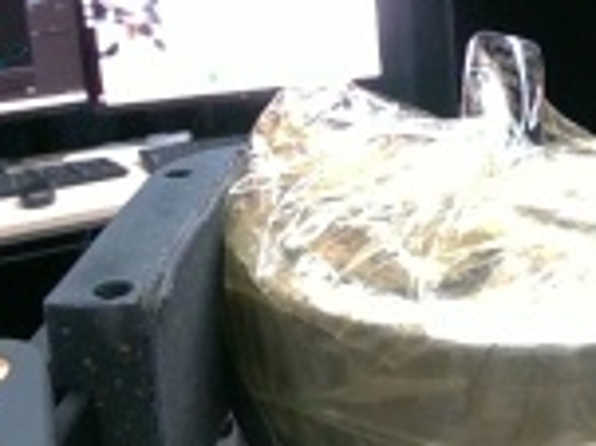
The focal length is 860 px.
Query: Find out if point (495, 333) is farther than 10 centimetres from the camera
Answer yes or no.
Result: No.
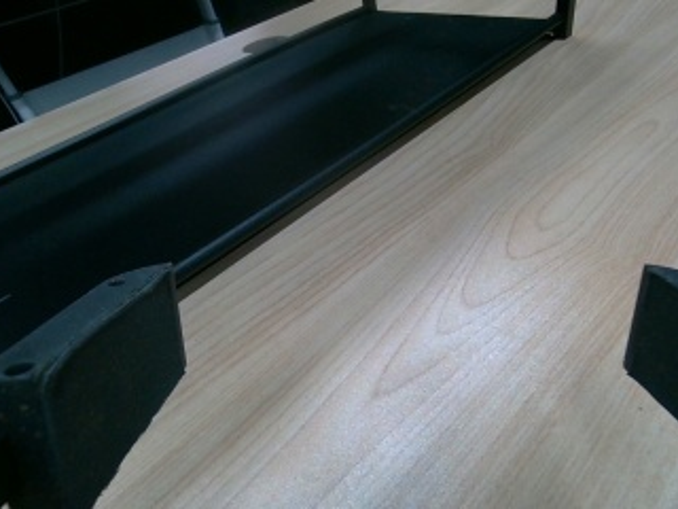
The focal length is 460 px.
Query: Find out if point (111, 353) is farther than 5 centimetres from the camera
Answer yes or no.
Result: Yes.
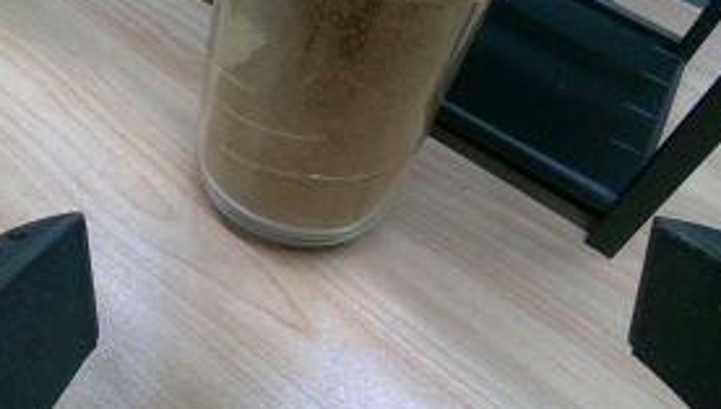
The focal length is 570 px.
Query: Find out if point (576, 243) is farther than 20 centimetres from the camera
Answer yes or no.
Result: No.
